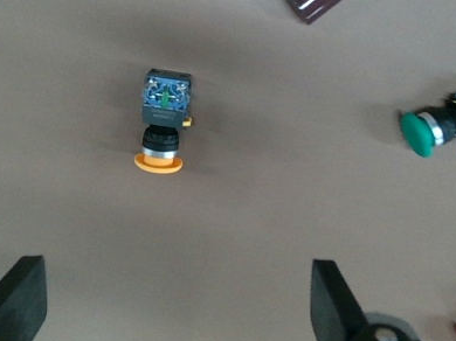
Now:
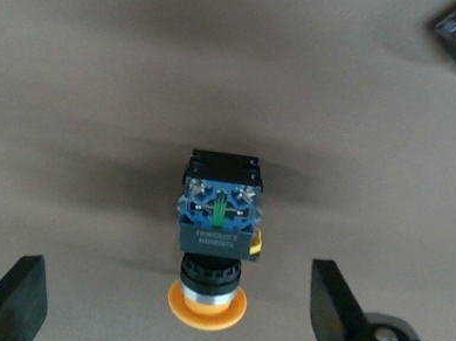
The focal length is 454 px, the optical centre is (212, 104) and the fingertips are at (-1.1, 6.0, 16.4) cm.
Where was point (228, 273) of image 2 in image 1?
[170, 139]
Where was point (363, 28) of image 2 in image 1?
out of view
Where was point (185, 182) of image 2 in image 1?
[145, 80]
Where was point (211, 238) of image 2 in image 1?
[160, 113]
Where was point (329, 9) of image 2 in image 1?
out of view
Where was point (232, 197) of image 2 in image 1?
[172, 89]
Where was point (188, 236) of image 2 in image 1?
[147, 112]
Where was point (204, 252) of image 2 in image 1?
[156, 123]
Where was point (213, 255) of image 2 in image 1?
[161, 125]
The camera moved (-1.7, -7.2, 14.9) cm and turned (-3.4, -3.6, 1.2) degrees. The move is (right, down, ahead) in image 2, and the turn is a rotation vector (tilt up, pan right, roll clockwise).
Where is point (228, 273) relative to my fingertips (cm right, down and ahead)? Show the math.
In image 1: (170, 139)
Lens distortion: small
Without the rotation = (170, 139) rotated by (3.4, 3.6, -1.2) degrees = (199, 112)
Shift in y = 112 - 273 = -161 px
Pixels from centre = 112 - 104 = 8 px
Depth = (focal length × move down - pixels from centre × move ahead) / shift = (454 × (-7.2) - 8 × 14.9) / (-161) = (-3268.8 - 119.2) / (-161) = -3388 / (-161) = 21.0 cm
Right of the camera = (x - centre x) × depth / focal length = (228 - 212) × 21.0 / 454 = 0.7 cm
Down from the camera = (y - centre y) × depth / focal length = (273 - 104) × 21.0 / 454 = 7.8 cm
From the fingertips = (right, down, depth) - fingertips = (0.7, 7.8, 21.0) - (-1.1, 6.0, 16.4) = (1.8, 1.8, 4.6) cm
Would the fingertips close on that exact spot? no
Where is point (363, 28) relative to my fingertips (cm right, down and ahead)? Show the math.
In image 1: out of view, so can't triangulate
Estimated depth ≈ 19.5 cm
Right of the camera = (x - centre x) × depth / focal length = (363 - 212) × 19.5 / 454 = 6.5 cm
Down from the camera = (y - centre y) × depth / focal length = (28 - 104) × 19.5 / 454 = -3.3 cm
From the fingertips = (right, down, depth) - fingertips = (6.5, -3.3, 19.5) - (-1.1, 6.0, 16.4) = (7.6, -9.3, 3.1) cm
Would the fingertips close on that exact spot? no
